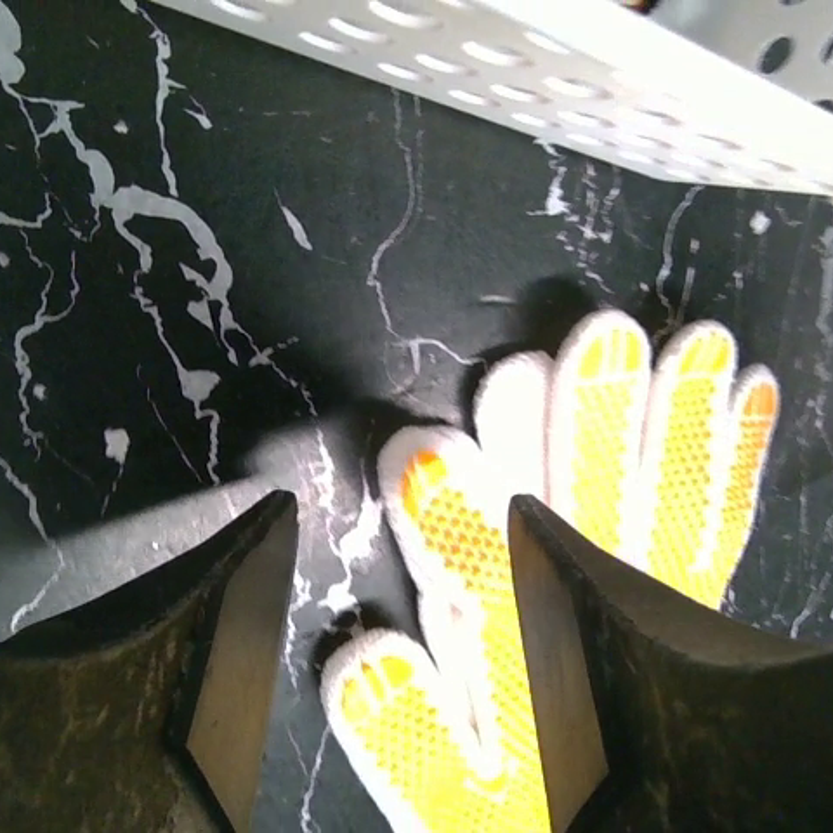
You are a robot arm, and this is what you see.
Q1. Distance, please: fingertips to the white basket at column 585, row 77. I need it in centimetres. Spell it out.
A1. Nine centimetres

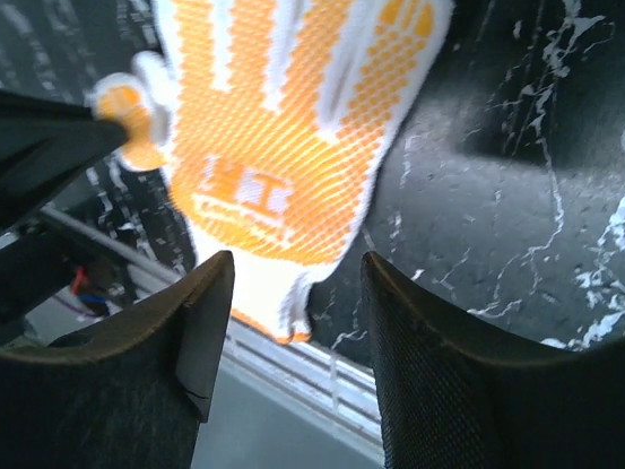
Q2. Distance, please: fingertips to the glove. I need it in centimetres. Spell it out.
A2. Seven centimetres

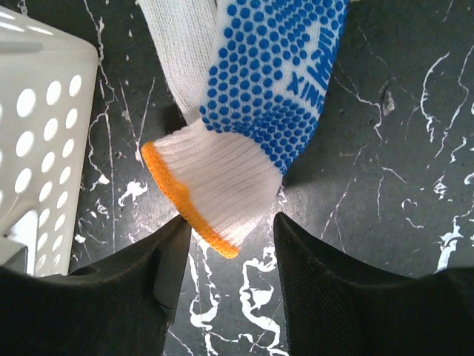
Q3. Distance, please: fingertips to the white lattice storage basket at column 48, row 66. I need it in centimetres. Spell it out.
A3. Ten centimetres

